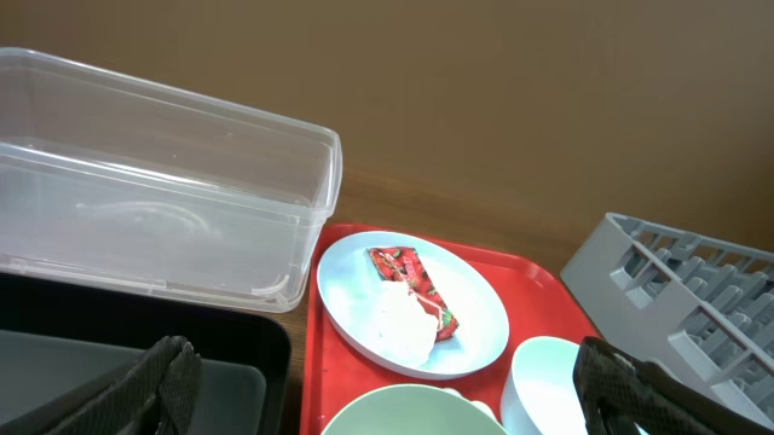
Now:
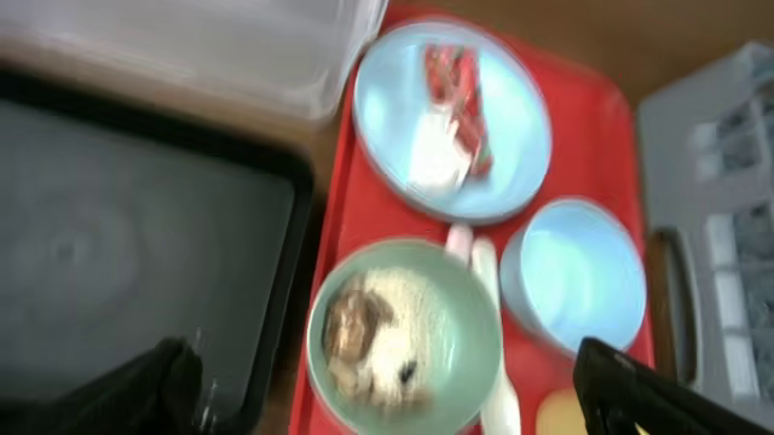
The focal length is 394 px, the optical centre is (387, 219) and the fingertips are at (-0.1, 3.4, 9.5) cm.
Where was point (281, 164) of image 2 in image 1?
[248, 343]
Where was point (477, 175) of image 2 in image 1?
[446, 338]
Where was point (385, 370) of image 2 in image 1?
out of view
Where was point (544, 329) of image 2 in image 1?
out of view
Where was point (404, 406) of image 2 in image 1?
out of view
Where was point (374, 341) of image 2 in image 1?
out of view
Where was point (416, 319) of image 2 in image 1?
out of view
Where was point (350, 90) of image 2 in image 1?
[312, 278]
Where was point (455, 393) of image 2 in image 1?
out of view
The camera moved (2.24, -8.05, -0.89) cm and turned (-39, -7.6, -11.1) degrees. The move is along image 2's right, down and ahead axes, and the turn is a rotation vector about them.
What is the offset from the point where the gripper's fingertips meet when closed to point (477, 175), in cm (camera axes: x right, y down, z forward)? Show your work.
In image 1: (446, 338)
Lens distortion: small
Corrected for the turn = (446, 338) rotated by (39, 7.6, 11.1) degrees = (507, 75)
Shift in y = 75 - 175 = -100 px
Pixels from centre = 75 - 219 = -144 px
Depth = (focal length × move down - pixels from centre × move ahead) / shift = (394 × (-8.05) - (-144) × (-0.89)) / (-100) = (-3171.7 - 128.16) / (-100) = -3299.86 / (-100) = 33.0 cm
Right of the camera = (x - centre x) × depth / focal length = (477 - 387) × 33.0 / 394 = 7.5 cm
Down from the camera = (y - centre y) × depth / focal length = (175 - 219) × 33.0 / 394 = -3.7 cm
From the fingertips = (right, down, depth) - fingertips = (7.5, -3.7, 33.0) - (-0.1, 3.4, 9.5) = (7.6, -7.1, 23.5) cm
Between the fingers? no
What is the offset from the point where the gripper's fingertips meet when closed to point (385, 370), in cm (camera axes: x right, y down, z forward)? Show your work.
In image 1: out of view, so can't triangulate
Estimated depth ≈ 26.7 cm
Right of the camera = (x - centre x) × depth / focal length = (385 - 387) × 26.7 / 394 = -0.1 cm
Down from the camera = (y - centre y) × depth / focal length = (370 - 219) × 26.7 / 394 = 10.2 cm
From the fingertips = (right, down, depth) - fingertips = (-0.1, 10.2, 26.7) - (-0.1, 3.4, 9.5) = (0.0, 6.8, 17.2) cm
Between the fingers? no
